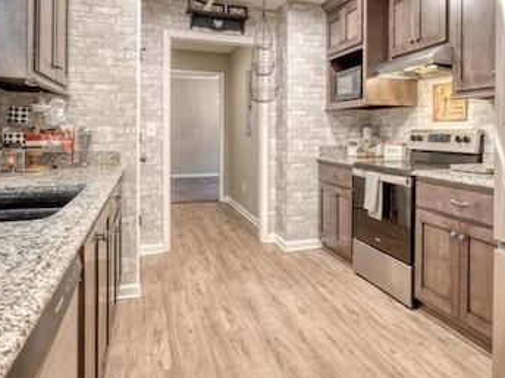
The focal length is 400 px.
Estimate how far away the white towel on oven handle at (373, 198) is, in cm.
297.1
